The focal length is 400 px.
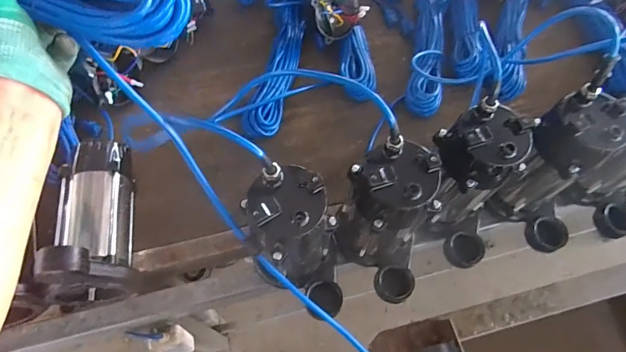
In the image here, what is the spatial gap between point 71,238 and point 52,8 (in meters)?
0.341

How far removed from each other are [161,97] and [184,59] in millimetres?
87

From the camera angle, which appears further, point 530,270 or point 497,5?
point 530,270

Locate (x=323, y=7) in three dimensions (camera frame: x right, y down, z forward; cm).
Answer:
(2.0, -31.6, 74.3)

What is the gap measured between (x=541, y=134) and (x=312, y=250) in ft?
1.128

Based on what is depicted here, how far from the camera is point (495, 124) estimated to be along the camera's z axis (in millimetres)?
472

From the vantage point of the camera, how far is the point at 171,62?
2.565 ft

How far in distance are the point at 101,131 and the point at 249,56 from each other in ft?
1.055

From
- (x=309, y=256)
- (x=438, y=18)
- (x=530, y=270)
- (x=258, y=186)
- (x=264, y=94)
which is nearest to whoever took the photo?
(x=258, y=186)

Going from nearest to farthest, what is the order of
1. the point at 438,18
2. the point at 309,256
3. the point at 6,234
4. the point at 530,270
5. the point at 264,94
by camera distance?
the point at 6,234, the point at 309,256, the point at 264,94, the point at 438,18, the point at 530,270

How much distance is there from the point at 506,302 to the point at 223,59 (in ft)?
2.210

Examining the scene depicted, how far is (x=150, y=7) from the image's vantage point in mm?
320

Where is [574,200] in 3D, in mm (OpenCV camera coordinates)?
(447, 41, 679)

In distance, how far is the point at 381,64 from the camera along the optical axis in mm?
806

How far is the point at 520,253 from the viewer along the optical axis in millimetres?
1452

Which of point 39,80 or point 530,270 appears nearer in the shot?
point 39,80

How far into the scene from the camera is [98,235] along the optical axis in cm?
56.3

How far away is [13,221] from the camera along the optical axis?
0.305 meters

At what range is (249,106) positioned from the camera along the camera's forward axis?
68.4 cm

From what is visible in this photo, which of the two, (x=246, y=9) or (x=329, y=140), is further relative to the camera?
(x=246, y=9)

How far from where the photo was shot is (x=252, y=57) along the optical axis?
82.8 cm

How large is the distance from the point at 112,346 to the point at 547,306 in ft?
4.518

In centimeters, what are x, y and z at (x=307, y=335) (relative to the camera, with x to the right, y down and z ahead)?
(-1.9, 51.9, 128.9)
